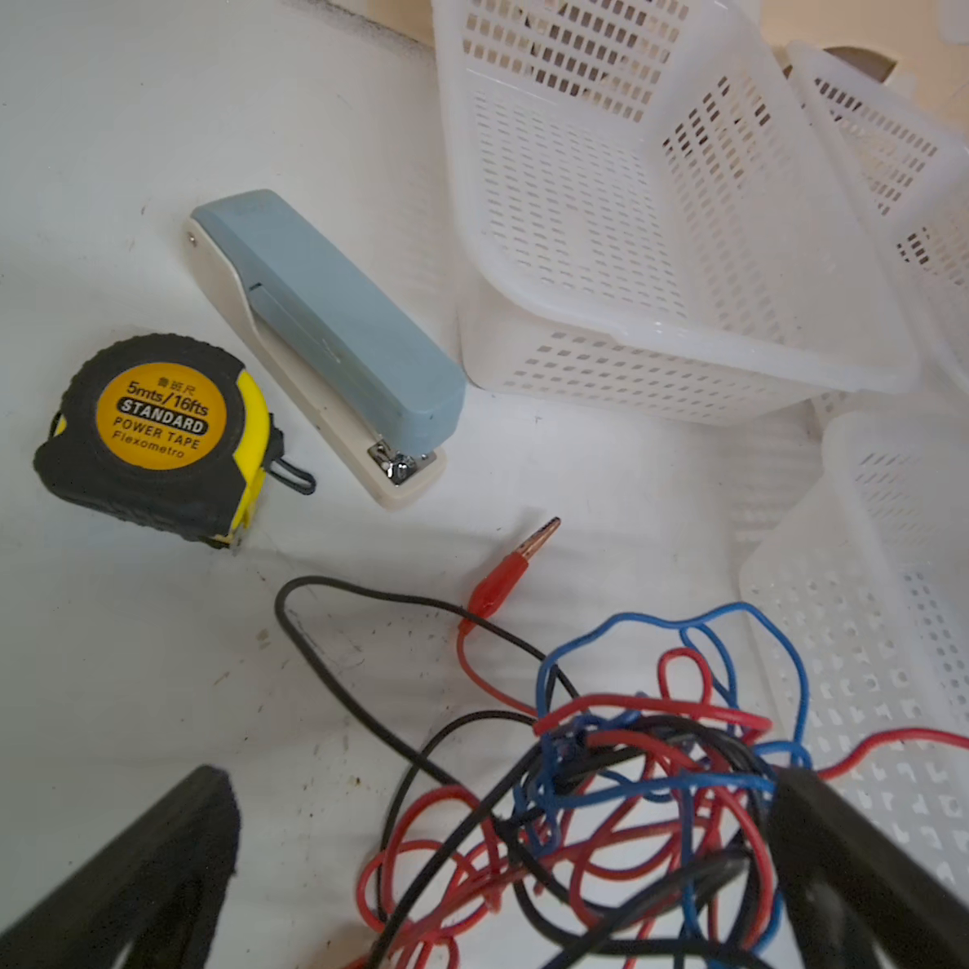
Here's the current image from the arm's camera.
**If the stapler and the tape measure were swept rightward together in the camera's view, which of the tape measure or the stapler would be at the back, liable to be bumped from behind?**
the tape measure

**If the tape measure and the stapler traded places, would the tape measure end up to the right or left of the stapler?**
right

